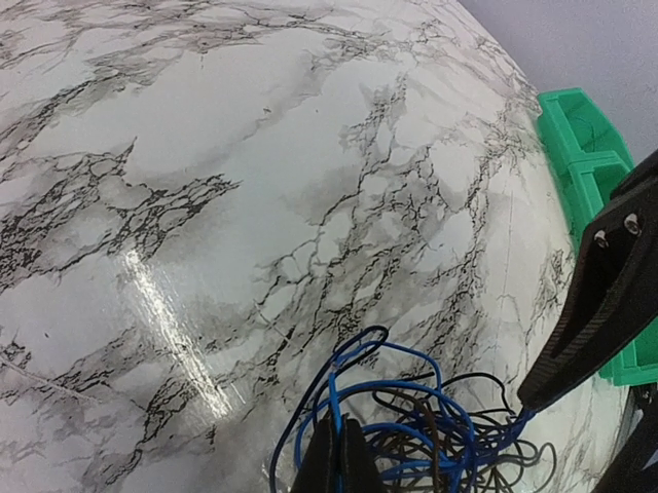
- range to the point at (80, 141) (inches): 5.1
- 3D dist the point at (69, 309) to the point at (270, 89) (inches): 6.4
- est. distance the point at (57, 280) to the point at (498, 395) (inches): 9.5
